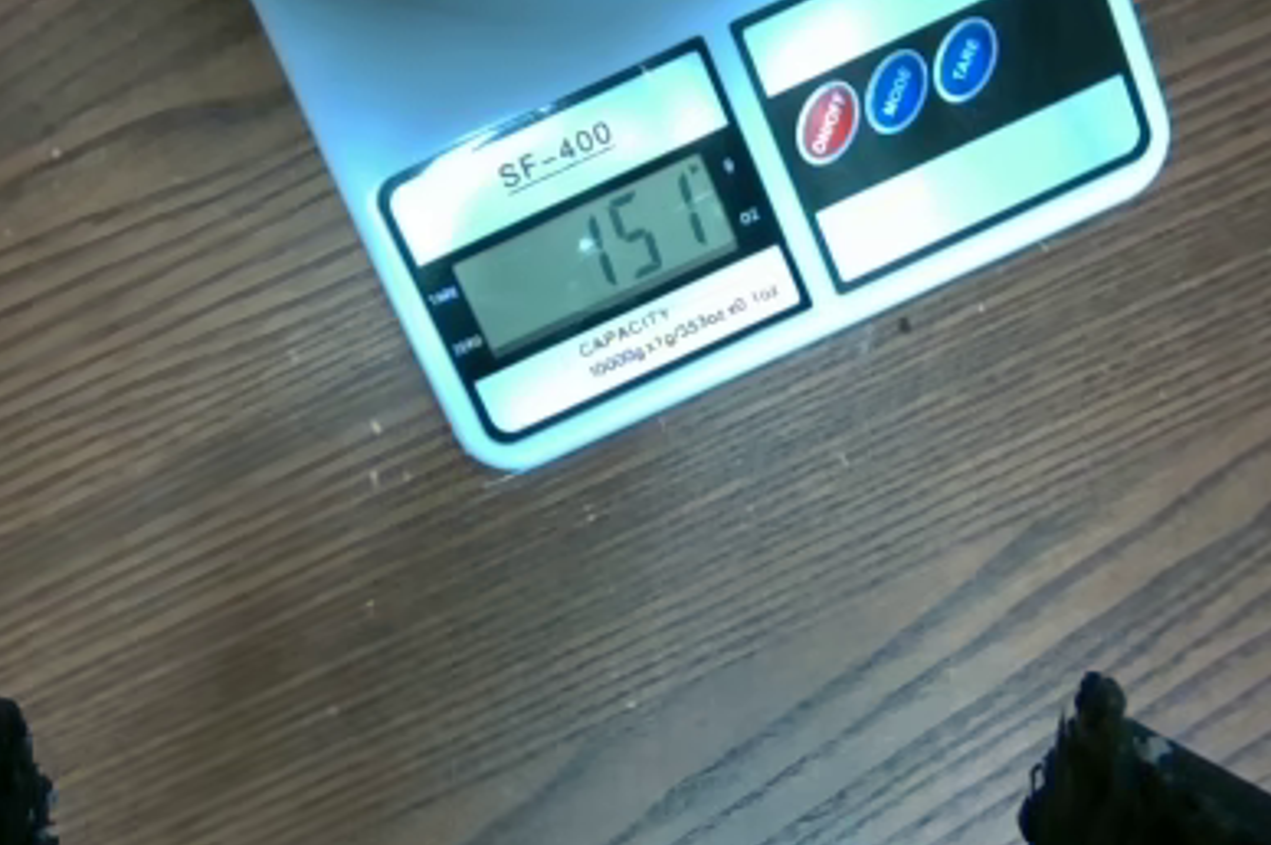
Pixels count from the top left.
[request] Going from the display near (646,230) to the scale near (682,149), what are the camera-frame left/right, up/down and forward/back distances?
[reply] 0.007m right, 0.015m up, 0.002m back
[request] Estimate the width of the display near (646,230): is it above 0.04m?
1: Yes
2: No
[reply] 2
